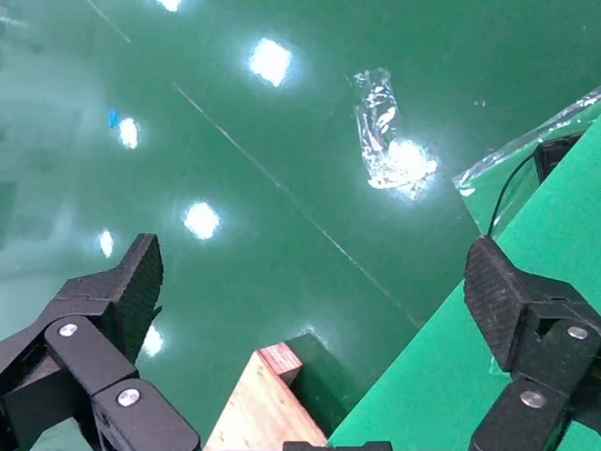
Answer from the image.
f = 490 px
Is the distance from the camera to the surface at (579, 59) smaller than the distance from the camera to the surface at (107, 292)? no
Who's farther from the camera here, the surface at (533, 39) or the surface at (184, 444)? The surface at (533, 39) lies farther out.
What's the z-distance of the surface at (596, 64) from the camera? It's roughly 0.266 m from the lens.
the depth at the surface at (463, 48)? I'd say 0.319 m.
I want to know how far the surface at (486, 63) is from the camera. The surface at (486, 63) sits about 0.309 m away.
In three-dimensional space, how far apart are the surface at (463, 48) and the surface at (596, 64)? Looks like 0.081 m.
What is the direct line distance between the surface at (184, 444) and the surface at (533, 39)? ~0.301 m
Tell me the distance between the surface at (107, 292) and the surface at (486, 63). Best guess: 0.279 m.
